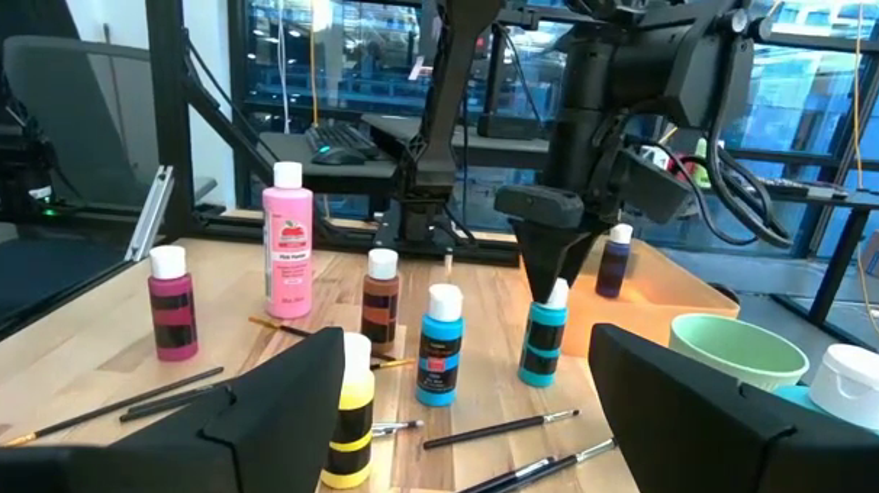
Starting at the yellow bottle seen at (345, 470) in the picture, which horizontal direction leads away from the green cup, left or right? Left.
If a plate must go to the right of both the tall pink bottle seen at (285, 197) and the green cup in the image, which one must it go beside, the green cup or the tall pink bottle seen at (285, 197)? The green cup.
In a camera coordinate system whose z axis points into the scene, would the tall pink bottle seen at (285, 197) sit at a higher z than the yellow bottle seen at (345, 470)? Yes.
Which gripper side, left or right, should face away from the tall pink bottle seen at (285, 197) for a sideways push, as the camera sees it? Right.
